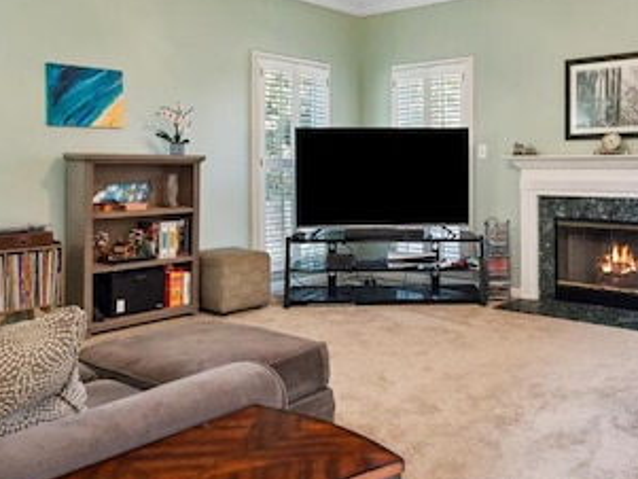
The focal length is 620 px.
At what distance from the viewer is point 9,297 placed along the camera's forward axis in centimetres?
402

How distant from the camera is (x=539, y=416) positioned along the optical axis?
9.05 feet

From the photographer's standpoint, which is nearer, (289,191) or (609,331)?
(609,331)

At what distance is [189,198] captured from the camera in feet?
16.0

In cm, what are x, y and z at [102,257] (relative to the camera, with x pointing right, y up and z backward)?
(-144, -9, -454)

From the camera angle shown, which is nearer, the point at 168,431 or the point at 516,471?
the point at 168,431

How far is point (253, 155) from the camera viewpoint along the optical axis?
214 inches

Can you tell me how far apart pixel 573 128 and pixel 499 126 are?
2.28ft

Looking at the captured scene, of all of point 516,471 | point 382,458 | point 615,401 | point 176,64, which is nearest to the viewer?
point 382,458

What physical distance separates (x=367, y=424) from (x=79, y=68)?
3135mm

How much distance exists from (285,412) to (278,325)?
3143 millimetres

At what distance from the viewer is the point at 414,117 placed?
5.86 m

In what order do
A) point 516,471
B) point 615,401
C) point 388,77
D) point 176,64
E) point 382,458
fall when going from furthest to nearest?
point 388,77
point 176,64
point 615,401
point 516,471
point 382,458

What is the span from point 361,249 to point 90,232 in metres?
2.64

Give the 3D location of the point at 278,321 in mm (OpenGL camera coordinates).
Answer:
(-260, -565, -4670)

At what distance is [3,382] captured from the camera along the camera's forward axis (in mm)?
1264

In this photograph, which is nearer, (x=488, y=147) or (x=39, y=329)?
(x=39, y=329)

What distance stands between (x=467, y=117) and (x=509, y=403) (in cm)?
316

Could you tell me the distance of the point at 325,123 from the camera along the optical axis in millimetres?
6009

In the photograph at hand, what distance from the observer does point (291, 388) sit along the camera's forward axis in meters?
2.31

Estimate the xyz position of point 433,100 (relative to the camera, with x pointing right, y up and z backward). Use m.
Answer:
(1.09, 1.32, -5.67)

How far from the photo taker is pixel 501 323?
4364 millimetres

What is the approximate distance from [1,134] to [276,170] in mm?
2178
